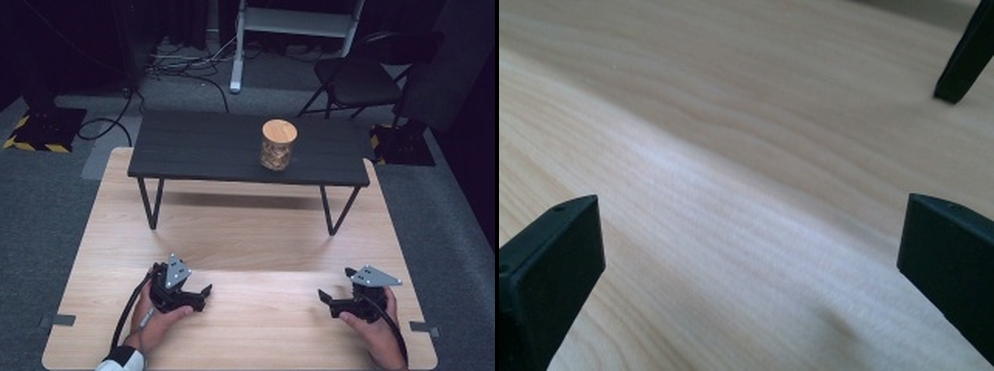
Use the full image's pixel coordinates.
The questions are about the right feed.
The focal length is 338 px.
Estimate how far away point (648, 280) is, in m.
0.14
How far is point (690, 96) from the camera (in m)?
0.21
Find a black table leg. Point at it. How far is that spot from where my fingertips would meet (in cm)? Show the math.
Where the fingertips would meet: pixel (744, 204), depth ~ 11.2 cm
Black table leg: pixel (984, 46), depth ~ 17.7 cm
Ahead = object depth - fingertip depth = 17.7 - 11.2 = 6.5 cm
Right of the fingertips ~ 13.2 cm
Down from the fingertips ~ -8.0 cm
Distance = sqrt(ahead**2 + right**2 + down**2) = sqrt(6.5**2 + 13.2**2 + (-8.0)**2) = 16.7 cm
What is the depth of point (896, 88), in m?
0.22
